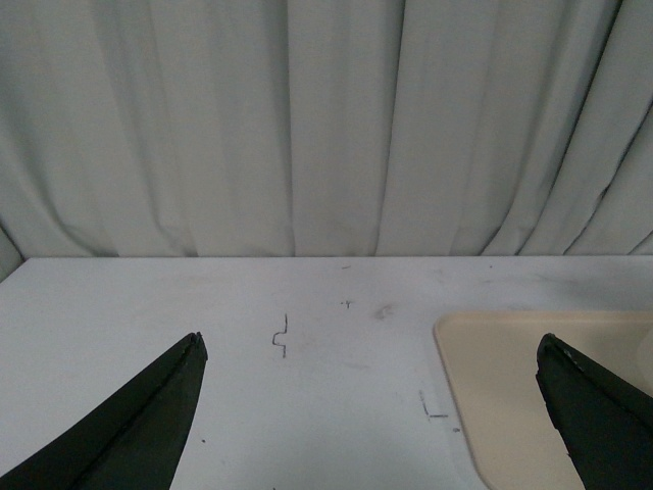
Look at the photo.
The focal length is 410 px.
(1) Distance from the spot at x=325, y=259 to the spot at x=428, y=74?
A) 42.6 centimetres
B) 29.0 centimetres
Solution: B
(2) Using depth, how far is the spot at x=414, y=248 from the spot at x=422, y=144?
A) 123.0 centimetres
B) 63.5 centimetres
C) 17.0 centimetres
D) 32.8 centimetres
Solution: C
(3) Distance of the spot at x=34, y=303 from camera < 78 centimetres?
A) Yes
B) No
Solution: A
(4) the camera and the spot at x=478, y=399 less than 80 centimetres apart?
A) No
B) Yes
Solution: B
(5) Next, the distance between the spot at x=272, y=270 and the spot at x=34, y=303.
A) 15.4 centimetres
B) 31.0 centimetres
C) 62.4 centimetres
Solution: B
